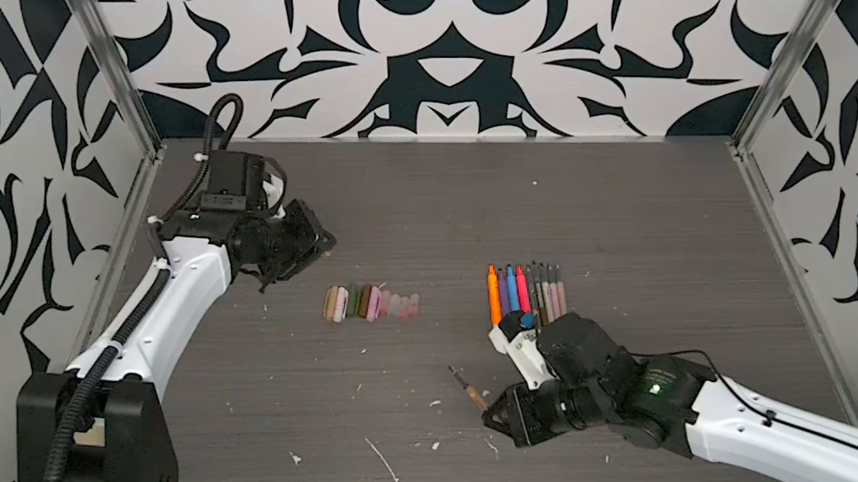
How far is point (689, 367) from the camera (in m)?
0.585
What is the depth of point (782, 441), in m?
0.503
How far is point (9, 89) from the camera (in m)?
0.862
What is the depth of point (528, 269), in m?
1.035
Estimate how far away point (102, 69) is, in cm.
110.4
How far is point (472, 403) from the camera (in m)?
0.793
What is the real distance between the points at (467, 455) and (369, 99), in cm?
66.6
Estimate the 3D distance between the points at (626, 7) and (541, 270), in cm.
46.7
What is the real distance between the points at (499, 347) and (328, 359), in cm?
31.6
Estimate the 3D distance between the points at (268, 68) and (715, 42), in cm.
80.3
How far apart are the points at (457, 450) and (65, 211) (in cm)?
71.2
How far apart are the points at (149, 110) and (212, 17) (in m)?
0.272
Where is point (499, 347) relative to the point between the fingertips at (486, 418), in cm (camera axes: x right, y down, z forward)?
1.2, -9.7, -3.5
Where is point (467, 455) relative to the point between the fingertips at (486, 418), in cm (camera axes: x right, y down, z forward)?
-1.8, 7.6, 7.6
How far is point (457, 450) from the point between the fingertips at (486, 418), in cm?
11.2
